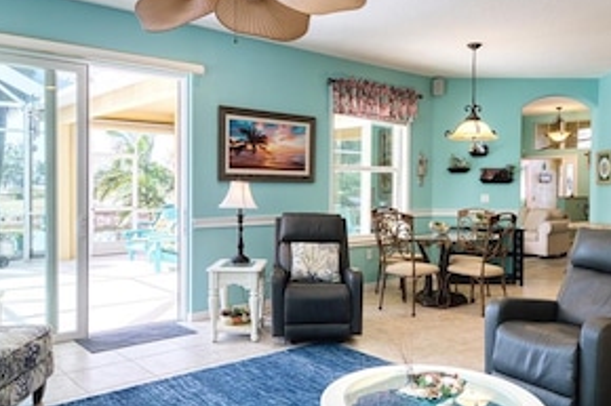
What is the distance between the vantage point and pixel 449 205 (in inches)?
286

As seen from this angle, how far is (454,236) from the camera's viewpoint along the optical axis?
20.3ft

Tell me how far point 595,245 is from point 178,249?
3.38 metres

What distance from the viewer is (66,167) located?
5.35 m

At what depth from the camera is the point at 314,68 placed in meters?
5.86

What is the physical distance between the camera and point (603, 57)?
5810 millimetres

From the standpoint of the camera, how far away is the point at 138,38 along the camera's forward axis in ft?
14.9

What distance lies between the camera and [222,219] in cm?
516

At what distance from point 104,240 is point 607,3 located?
25.1 ft

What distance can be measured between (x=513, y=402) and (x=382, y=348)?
2152 millimetres

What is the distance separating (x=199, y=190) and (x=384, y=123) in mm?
2725

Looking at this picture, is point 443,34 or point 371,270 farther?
point 371,270

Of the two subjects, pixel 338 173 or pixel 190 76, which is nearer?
pixel 190 76

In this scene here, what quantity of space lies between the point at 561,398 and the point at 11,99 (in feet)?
13.3

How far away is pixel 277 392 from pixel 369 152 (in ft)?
13.1

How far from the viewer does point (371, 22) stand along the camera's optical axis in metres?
4.71

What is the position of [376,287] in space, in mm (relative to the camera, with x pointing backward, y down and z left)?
(-6631, 1018, -872)

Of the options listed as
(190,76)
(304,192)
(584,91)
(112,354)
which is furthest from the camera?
(584,91)

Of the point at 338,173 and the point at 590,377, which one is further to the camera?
the point at 338,173

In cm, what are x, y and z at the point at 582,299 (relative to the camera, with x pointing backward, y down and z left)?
(-314, 56, -162)

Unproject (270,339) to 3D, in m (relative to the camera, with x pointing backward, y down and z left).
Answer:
(-4.39, 1.09, 0.27)

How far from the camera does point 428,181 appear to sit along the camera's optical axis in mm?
7276

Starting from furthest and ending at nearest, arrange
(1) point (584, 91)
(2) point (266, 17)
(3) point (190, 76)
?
(1) point (584, 91) > (3) point (190, 76) > (2) point (266, 17)
